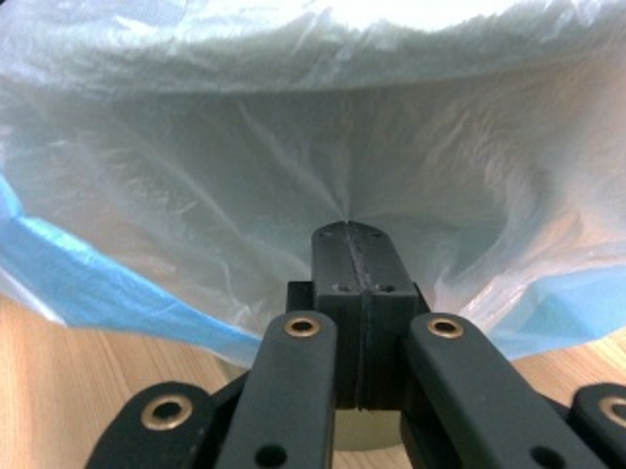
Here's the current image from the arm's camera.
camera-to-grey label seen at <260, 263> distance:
can't see any grey label
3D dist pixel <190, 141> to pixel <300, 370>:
62 mm
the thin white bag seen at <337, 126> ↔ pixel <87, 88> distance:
56 mm
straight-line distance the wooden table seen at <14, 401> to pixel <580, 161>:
305 mm
